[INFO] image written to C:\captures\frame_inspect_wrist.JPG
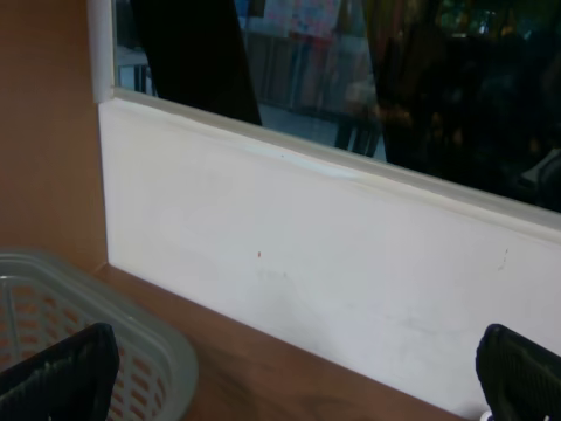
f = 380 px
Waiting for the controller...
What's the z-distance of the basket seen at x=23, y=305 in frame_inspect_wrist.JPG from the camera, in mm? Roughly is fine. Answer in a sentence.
It's 431 millimeters away.
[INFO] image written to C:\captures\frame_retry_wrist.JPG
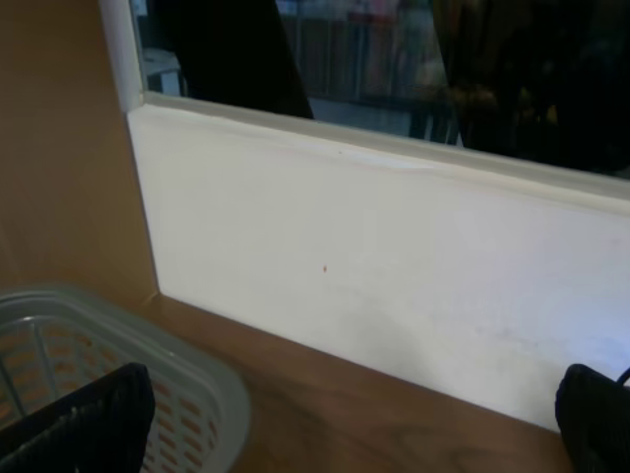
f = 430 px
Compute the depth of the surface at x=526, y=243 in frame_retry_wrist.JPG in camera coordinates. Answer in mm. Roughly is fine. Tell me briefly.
Maybe 504 millimeters.
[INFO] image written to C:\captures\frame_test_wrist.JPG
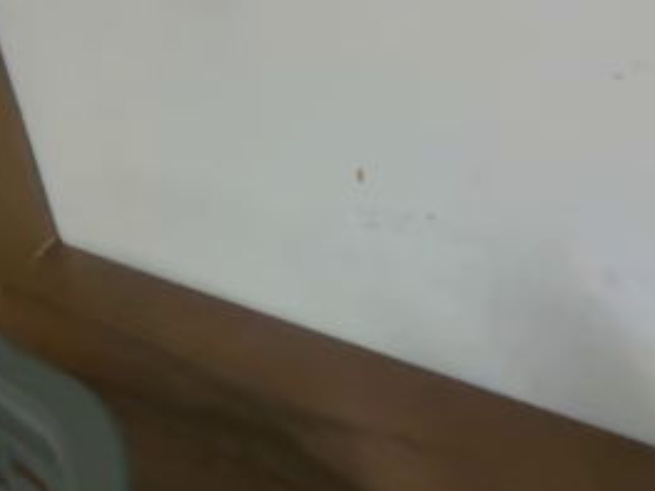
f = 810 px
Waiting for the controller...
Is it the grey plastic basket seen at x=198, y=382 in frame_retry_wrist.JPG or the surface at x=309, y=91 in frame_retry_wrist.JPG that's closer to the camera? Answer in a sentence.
The grey plastic basket seen at x=198, y=382 in frame_retry_wrist.JPG is closest.
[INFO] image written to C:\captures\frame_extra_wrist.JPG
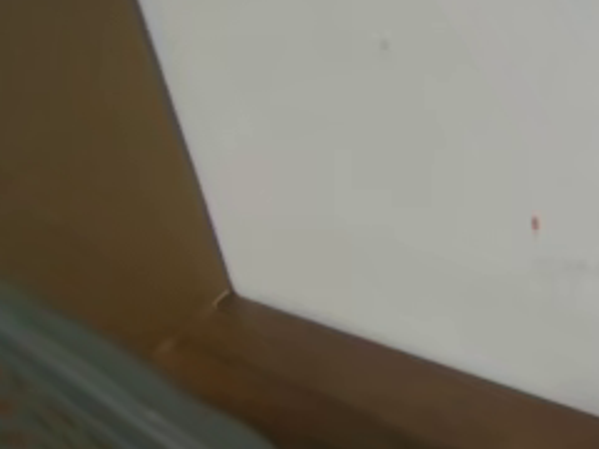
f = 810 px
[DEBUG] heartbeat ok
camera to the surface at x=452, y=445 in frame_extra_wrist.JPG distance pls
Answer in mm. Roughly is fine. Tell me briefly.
Around 619 millimeters.
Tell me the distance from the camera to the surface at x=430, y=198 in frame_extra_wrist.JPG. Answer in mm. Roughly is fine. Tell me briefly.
Roughly 606 millimeters.
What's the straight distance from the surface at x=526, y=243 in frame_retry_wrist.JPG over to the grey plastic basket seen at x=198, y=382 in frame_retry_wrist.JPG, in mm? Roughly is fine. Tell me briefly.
Just about 401 millimeters.
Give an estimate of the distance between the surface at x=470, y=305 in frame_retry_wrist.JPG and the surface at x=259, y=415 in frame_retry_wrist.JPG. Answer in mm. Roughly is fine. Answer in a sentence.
I get 346 millimeters.
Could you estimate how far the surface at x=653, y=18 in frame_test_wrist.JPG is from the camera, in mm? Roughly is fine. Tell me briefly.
423 millimeters from the camera.
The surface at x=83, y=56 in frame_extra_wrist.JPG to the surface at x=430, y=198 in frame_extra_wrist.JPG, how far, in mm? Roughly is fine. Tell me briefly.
Roughly 290 millimeters in a straight line.
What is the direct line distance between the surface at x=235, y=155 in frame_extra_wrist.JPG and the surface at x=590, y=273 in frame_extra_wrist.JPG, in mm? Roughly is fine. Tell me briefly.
Straight line: 327 millimeters.
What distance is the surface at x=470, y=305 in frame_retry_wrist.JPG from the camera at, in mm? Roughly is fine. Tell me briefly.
Somewhere near 577 millimeters.
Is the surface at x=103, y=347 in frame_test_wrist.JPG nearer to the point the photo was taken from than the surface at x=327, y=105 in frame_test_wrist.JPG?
no
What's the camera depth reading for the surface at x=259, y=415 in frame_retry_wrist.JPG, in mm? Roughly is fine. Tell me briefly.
Roughly 633 millimeters.
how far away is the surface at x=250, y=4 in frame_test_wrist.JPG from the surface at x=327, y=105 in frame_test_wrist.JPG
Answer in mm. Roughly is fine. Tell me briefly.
Roughly 86 millimeters.
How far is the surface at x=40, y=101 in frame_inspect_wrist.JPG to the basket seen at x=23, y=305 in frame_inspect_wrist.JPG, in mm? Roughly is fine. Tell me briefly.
Approximately 329 millimeters.
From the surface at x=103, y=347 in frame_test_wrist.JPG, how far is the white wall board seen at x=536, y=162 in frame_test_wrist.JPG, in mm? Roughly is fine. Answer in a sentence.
They're about 401 millimeters apart.
